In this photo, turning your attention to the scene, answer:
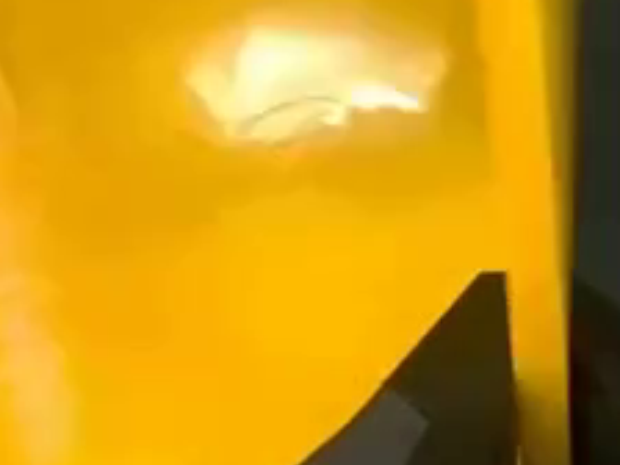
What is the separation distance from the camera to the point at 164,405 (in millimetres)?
212

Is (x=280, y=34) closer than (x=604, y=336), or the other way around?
(x=604, y=336)

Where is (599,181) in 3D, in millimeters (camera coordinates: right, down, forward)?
(85, -15, 255)

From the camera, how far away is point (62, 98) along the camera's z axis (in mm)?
202

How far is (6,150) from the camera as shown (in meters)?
0.20

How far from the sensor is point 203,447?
21.1cm

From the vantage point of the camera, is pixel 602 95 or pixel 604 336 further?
pixel 602 95

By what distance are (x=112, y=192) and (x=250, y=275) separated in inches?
1.40

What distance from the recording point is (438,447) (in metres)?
0.07

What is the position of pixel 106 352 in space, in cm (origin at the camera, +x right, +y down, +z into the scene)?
(-4.4, 2.6, 21.2)

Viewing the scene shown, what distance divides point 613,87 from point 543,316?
175 millimetres

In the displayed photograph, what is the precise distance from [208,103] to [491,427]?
137 mm

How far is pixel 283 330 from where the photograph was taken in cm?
20.2

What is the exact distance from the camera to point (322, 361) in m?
0.20

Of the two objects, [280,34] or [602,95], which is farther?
[602,95]

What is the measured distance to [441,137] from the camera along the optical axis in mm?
178

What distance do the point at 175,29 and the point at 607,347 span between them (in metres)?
0.13

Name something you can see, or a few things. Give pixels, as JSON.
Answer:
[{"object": "yellow plastic mesh basket", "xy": [112, 120]}]
